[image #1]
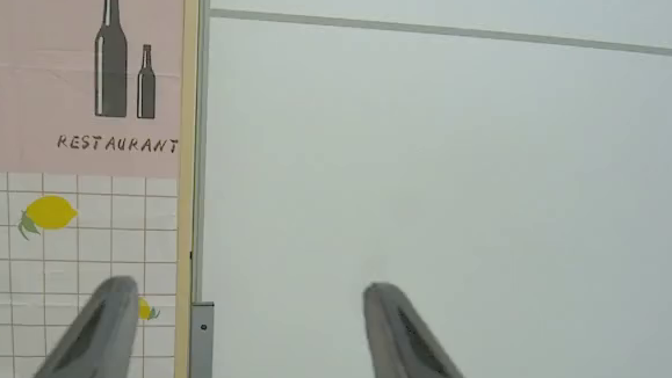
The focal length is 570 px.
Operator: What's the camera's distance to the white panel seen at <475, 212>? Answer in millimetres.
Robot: Depth: 1135 millimetres.
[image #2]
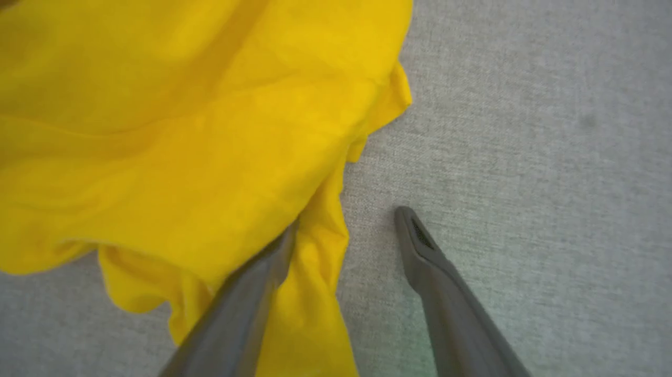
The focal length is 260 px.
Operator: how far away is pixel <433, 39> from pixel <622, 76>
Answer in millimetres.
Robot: About 90 millimetres, straight-line.
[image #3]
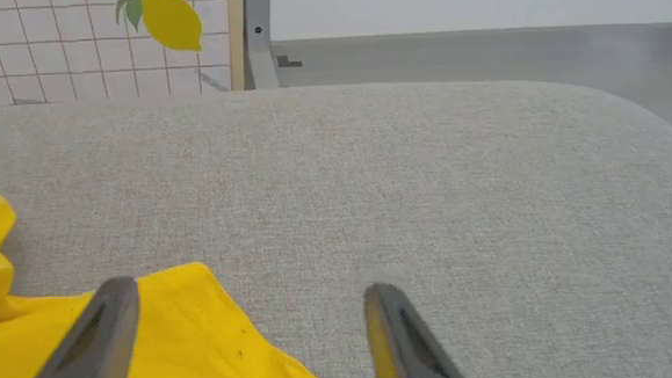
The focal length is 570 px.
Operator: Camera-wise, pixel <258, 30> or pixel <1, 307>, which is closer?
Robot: Pixel <1, 307> is closest.
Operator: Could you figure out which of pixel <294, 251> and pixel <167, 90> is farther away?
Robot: I think pixel <167, 90>.
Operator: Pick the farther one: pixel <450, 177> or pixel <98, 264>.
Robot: The more distant is pixel <450, 177>.
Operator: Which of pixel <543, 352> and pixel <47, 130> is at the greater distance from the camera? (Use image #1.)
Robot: Farther: pixel <543, 352>
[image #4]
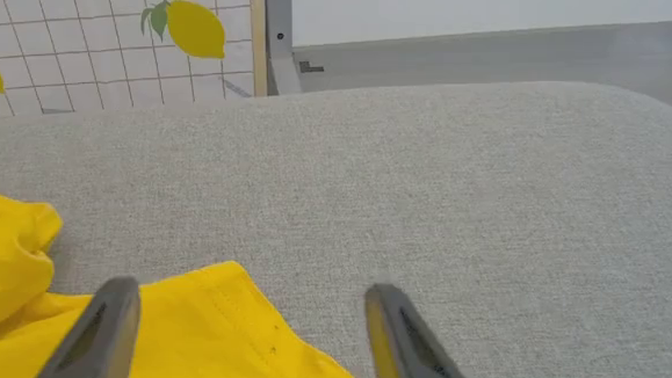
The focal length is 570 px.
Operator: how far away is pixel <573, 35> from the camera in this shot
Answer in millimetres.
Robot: The camera is 1136 millimetres from pixel <573, 35>.
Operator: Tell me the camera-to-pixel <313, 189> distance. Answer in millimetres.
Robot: It's roughly 312 millimetres from the lens.
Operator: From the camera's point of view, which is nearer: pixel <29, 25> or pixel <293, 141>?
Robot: pixel <293, 141>
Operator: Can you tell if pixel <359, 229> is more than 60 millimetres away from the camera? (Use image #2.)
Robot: Yes.
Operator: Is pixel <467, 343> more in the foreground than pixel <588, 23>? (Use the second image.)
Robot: Yes.
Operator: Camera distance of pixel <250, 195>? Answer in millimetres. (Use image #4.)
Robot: It's about 302 millimetres away.
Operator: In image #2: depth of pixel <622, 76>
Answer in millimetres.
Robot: 112 millimetres from the camera.
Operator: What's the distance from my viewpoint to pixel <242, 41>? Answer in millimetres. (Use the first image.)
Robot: Its depth is about 988 millimetres.
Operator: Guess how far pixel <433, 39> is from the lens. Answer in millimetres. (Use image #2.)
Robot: Its depth is about 118 millimetres.
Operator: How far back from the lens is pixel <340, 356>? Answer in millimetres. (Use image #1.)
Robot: I'd say 1085 millimetres.
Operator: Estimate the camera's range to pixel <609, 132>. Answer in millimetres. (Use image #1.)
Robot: It's about 1198 millimetres away.
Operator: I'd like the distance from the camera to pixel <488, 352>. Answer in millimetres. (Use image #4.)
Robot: It's roughly 249 millimetres from the lens.
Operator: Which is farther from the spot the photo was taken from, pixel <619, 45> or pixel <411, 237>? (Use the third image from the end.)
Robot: Pixel <619, 45> is farther.
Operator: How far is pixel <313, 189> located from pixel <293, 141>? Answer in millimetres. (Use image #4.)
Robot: Close to 47 millimetres.
